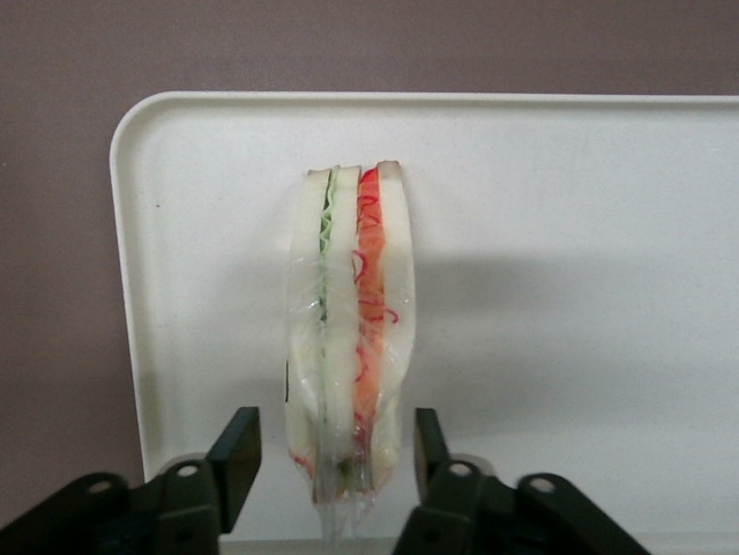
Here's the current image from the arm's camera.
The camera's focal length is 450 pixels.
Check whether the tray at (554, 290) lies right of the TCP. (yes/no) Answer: Yes
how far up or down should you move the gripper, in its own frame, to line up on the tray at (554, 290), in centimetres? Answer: The gripper's vertical error to the tray at (554, 290), expressed in its own frame, is 3.5 centimetres up.
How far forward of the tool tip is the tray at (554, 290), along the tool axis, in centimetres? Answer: In the gripper's forward direction, the gap from the tips to the tray at (554, 290) measures 8.2 centimetres.
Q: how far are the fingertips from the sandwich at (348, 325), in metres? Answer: Distance from the claw tips to the sandwich at (348, 325) is estimated at 0.038 metres.
